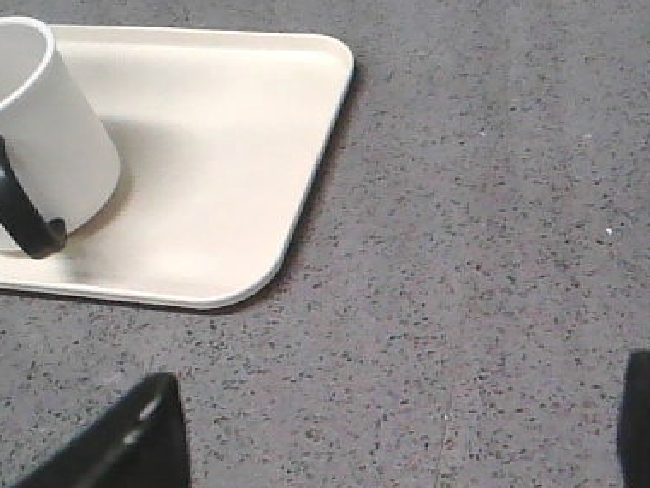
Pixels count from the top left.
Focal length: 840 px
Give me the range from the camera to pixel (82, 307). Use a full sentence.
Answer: Looking through the camera, pixel (82, 307) is about 43.0 centimeters away.
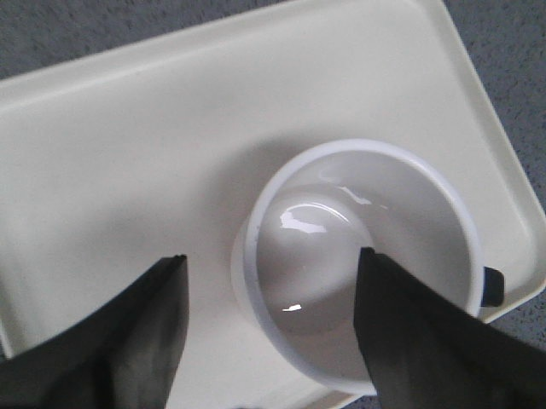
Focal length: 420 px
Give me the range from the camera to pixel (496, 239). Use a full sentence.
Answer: Looking through the camera, pixel (496, 239) is about 26.5 centimeters away.
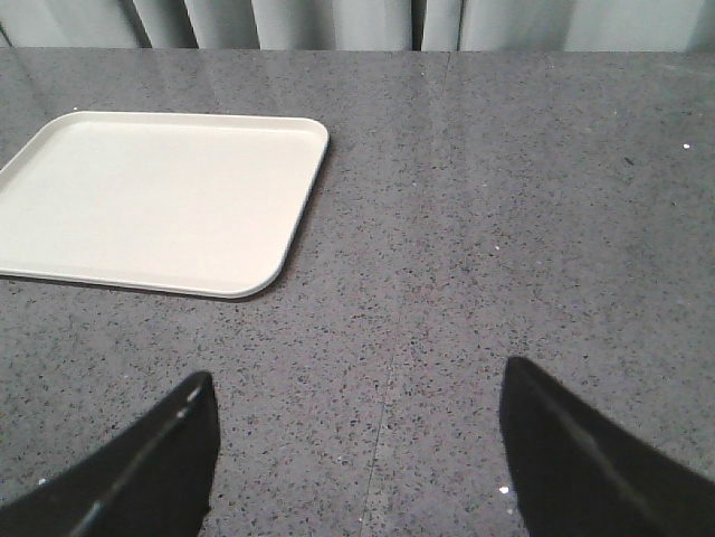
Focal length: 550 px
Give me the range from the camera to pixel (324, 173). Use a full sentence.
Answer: Looking through the camera, pixel (324, 173) is about 49.6 centimeters away.
